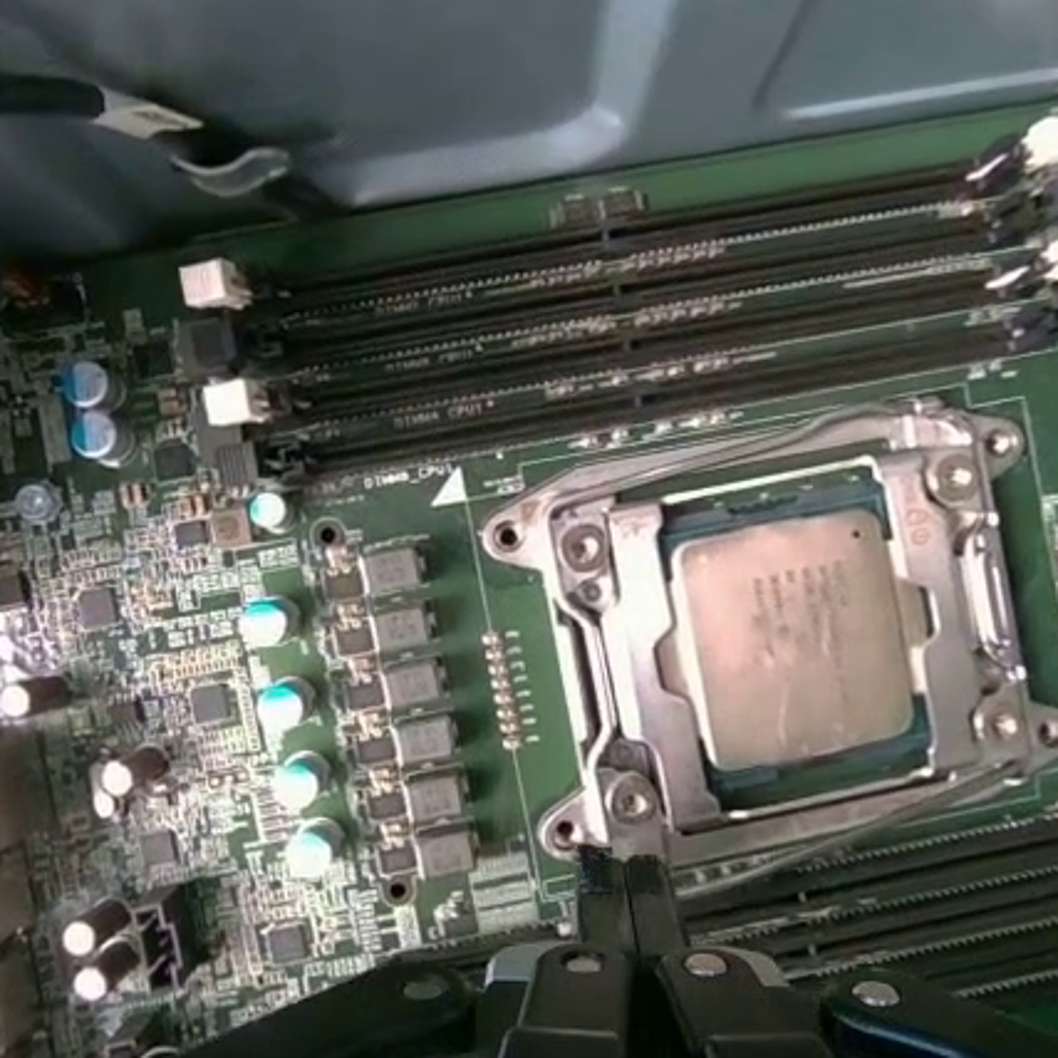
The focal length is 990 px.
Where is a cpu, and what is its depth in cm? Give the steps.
Location: (799, 638)
Opposite edges: (767, 522), (814, 756)
Size in pixels = √((814 − 767)² + (756 − 522)²) = 239 px
True size ≈ 4.3 cm
Depth = focal length × true size / size in pixels = 990 × 4.3 / 239 = 17.8 cm
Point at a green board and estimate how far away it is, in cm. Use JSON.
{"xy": [157, 699], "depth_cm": 18.0}
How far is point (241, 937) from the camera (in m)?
0.181
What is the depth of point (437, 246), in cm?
18.2
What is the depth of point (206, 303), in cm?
16.4
